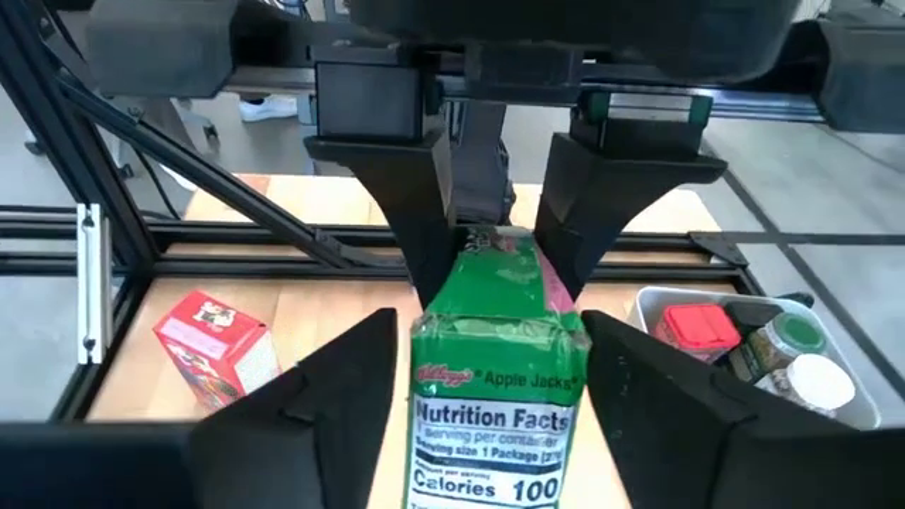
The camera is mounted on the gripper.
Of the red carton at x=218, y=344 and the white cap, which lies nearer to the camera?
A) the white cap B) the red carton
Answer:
B
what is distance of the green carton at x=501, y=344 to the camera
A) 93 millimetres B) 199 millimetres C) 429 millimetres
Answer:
A
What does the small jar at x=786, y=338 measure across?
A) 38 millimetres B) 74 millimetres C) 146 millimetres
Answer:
A
